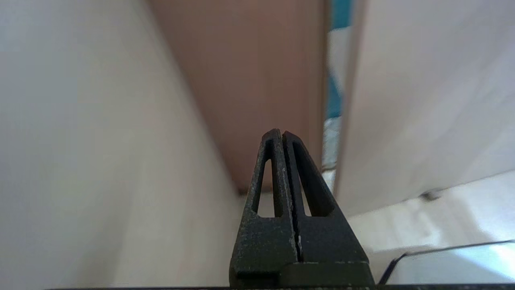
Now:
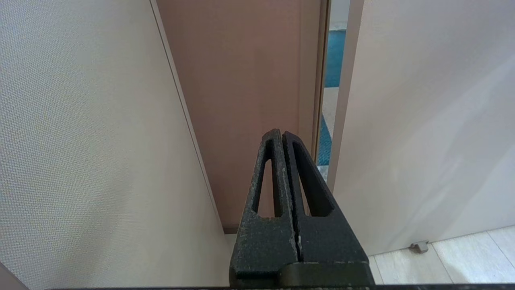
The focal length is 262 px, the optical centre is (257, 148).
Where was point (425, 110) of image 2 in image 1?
[442, 58]
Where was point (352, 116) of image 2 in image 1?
[361, 72]
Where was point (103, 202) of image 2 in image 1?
[111, 201]
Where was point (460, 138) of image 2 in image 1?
[481, 84]
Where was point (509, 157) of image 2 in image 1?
out of view
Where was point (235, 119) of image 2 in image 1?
[236, 82]
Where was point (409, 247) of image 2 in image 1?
[422, 195]
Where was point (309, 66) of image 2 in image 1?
[311, 15]
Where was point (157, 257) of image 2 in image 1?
[175, 236]
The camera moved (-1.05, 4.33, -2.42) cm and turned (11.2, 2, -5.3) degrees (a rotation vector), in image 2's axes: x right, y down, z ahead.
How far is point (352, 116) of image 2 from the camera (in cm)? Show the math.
Match in image 1: (361, 72)
Lens distortion: small
Corrected for the turn = (361, 72) rotated by (-11.2, -2, 5.3) degrees = (351, 135)
Disparity in y = 135 - 116 = 19 px
Pixels from centre = 135 - 148 = -13 px
Depth = (focal length × move down - pixels from centre × move ahead) / disparity = (262 × 4.33 - (-13) × (-2.42)) / 19 = (1134.46 - 31.46) / 19 = 1103 / 19 = 58.1 cm
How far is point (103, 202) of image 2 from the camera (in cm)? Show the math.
Match in image 1: (111, 201)
Lens distortion: small
Corrected for the turn = (111, 201) rotated by (-11.2, -2, 5.3) degrees = (83, 243)
Disparity in y = 243 - 202 = 41 px
Pixels from centre = 243 - 148 = 95 px
Depth = (focal length × move down - pixels from centre × move ahead) / disparity = (262 × 4.33 - 95 × (-2.42)) / 41 = (1134.46 - (-229.9)) / 41 = 1364.36 / 41 = 33.3 cm
